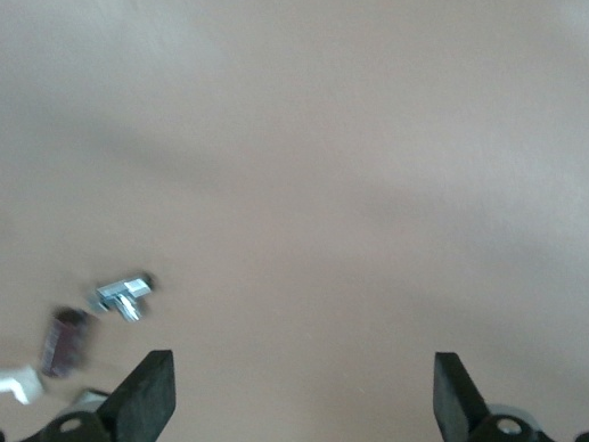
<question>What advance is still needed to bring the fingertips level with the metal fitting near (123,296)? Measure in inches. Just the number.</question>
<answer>9.8</answer>
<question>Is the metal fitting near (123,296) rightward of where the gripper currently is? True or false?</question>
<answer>false</answer>
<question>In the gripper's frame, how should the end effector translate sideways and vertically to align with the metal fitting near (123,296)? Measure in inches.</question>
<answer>7.4 to the left; 1.7 down</answer>
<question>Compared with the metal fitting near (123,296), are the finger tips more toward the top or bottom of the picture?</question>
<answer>bottom</answer>
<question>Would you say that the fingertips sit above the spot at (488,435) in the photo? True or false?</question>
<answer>true</answer>
